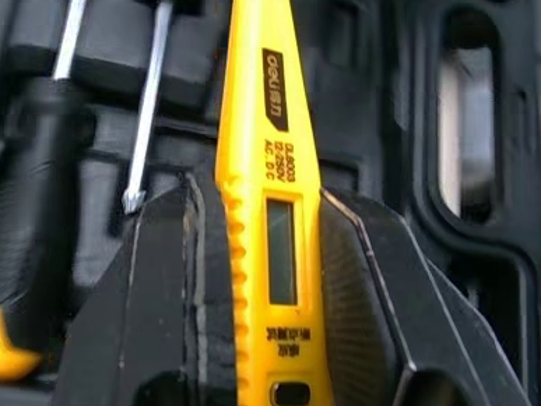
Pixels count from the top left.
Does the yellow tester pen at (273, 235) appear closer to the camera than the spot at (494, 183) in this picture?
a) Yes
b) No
a)
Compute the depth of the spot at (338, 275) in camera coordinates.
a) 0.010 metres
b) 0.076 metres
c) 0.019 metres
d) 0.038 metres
b)
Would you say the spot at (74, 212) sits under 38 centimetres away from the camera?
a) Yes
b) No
a)
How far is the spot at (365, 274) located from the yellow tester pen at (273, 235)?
0.020 metres
